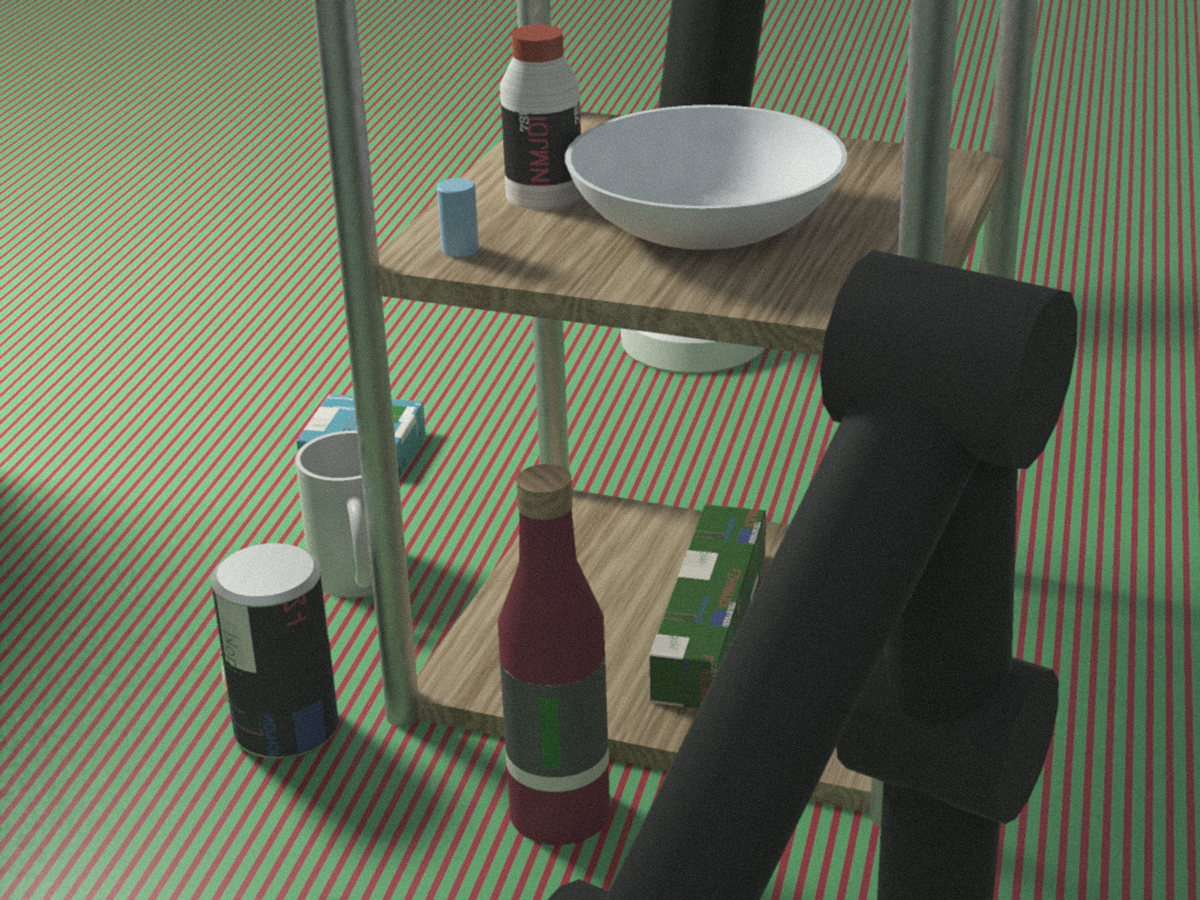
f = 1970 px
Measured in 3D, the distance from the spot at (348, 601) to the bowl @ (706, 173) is 41.0 centimeters.
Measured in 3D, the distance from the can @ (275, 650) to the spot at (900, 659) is 44.5 centimeters.
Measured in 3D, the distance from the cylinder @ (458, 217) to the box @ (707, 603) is 31.9 centimeters.
